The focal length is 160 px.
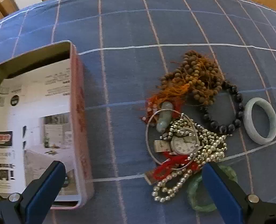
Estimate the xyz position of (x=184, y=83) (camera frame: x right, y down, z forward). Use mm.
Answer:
(59, -36, 202)

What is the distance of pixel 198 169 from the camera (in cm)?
17.3

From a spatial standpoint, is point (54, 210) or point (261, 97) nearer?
point (54, 210)

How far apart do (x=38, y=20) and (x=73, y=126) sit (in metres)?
0.277

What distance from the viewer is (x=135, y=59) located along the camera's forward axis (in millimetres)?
232

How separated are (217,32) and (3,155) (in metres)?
0.416

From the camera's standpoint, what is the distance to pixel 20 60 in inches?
7.50

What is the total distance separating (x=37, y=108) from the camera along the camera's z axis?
20.4cm

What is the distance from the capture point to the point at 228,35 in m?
0.257

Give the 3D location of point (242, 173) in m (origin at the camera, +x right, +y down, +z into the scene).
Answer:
(0.143, 0.083, 0.181)

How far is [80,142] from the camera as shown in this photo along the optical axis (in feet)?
0.534

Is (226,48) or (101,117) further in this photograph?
(226,48)

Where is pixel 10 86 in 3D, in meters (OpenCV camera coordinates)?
(-0.213, -0.045, 0.212)

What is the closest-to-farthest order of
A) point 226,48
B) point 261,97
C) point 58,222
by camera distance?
point 58,222 → point 261,97 → point 226,48

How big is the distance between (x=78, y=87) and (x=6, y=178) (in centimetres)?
17.2

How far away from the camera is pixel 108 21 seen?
0.257 m

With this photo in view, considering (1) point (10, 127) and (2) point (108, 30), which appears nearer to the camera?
(1) point (10, 127)

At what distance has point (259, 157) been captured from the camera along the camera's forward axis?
18.7cm

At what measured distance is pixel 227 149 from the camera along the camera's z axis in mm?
191

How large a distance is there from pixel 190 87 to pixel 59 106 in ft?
0.570

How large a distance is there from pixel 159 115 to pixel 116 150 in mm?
67

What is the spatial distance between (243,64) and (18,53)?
41.1 centimetres

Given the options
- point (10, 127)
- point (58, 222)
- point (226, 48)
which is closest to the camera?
point (58, 222)
